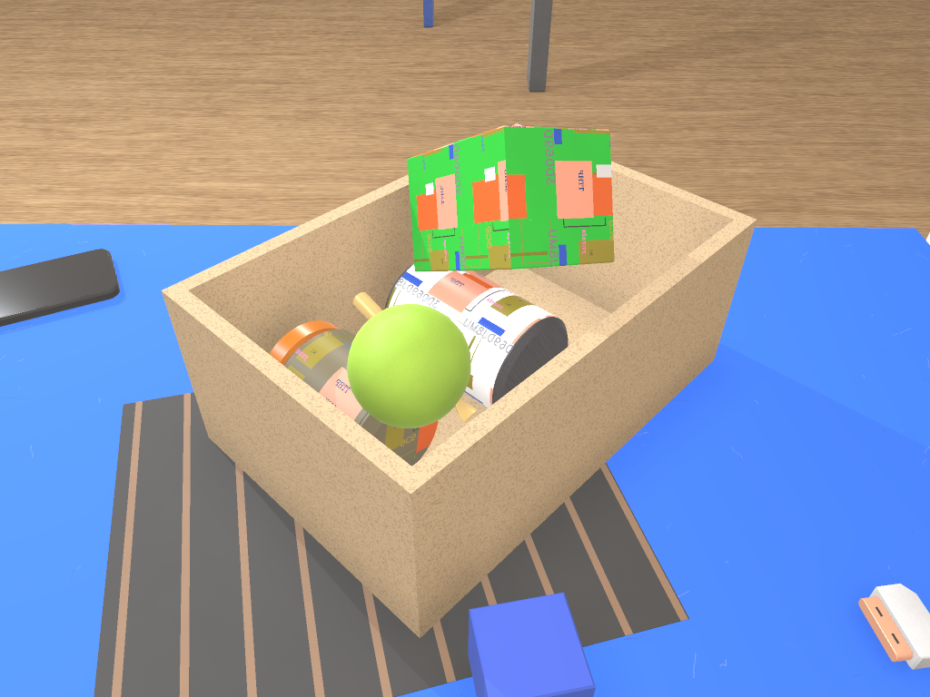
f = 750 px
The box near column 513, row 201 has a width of 7.5 centimetres.
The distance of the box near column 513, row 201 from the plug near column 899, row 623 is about 29.5 centimetres.
